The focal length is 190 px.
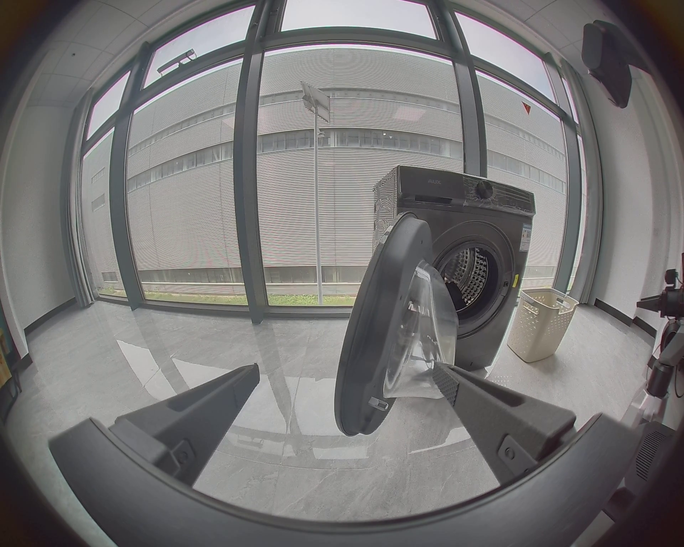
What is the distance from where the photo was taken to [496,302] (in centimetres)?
59.4

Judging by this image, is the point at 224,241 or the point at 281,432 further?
the point at 224,241

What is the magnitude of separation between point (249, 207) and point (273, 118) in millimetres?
606

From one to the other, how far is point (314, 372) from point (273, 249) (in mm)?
797

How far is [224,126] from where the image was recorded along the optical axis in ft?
2.929

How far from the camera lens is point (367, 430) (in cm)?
22.6

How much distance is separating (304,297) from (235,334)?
20.68 inches

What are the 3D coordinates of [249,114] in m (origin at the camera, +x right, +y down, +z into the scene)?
(-0.543, -0.947, 0.824)

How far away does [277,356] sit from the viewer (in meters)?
0.887

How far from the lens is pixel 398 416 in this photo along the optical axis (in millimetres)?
564

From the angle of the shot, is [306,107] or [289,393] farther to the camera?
[306,107]

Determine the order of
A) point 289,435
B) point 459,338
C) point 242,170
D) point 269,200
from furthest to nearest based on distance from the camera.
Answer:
point 269,200 → point 242,170 → point 459,338 → point 289,435

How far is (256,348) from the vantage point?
3.079 ft

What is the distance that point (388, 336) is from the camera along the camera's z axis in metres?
0.205

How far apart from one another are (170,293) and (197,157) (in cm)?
116.0

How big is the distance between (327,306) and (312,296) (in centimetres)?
12.8

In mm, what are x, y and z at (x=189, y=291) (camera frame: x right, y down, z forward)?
(-1270, 159, 1281)

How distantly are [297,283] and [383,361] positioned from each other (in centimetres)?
110.0

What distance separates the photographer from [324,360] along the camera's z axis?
87.0 cm

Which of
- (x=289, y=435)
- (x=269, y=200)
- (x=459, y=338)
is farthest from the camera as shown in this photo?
(x=269, y=200)

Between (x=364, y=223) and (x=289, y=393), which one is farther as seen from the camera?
(x=364, y=223)

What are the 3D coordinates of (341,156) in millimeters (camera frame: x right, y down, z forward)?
(4, -704, 1005)

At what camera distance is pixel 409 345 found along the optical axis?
0.246 m
